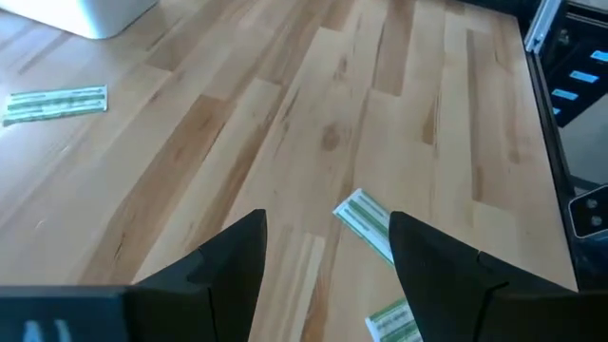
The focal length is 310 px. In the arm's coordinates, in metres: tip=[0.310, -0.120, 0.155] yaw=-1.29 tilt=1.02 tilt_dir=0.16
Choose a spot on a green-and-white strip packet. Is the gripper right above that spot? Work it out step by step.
Green-and-white strip packet: pixel (32, 105)
Where the gripper would land: (281, 321)
Offset right in the image ≈ -0.256 m
Offset up in the image ≈ 0.183 m
Image right, in the arm's axes = (cos(yaw), sin(yaw)) = (cos(-1.29), sin(-1.29)) = (0.277, -0.961)
Image up, in the arm's axes = (-sin(yaw), cos(yaw)) = (0.961, 0.277)
Move = offset right × image right + offset up × image up = -0.256 × (0.277, -0.961) + 0.183 × (0.961, 0.277) = (0.105, 0.297) m
Goal = tip + move = (0.310, -0.120) + (0.105, 0.297) = (0.415, 0.177) m
Distance to move = √(0.105² + 0.297²) = 0.315 m
Lined up (within 0.02 m)? 0.315 ≥ 0.02, so no
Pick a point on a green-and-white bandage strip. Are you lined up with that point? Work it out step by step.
Green-and-white bandage strip: pixel (391, 323)
Where the gripper would land: (281, 321)
Offset right in the image ≈ 0.084 m
Offset up in the image ≈ 0.001 m
Image right, in the arm's axes = (cos(yaw), sin(yaw)) = (cos(-1.29), sin(-1.29)) = (0.277, -0.961)
Image up, in the arm's axes = (-sin(yaw), cos(yaw)) = (0.961, 0.277)
Move = offset right × image right + offset up × image up = 0.084 × (0.277, -0.961) + 0.001 × (0.961, 0.277) = (0.024, -0.080) m
Goal = tip + move = (0.310, -0.120) + (0.024, -0.080) = (0.334, -0.200) m
Distance to move = √(0.024² + (-0.080)²) = 0.084 m
Lined up (within 0.02 m)? 0.084 ≥ 0.02, so no
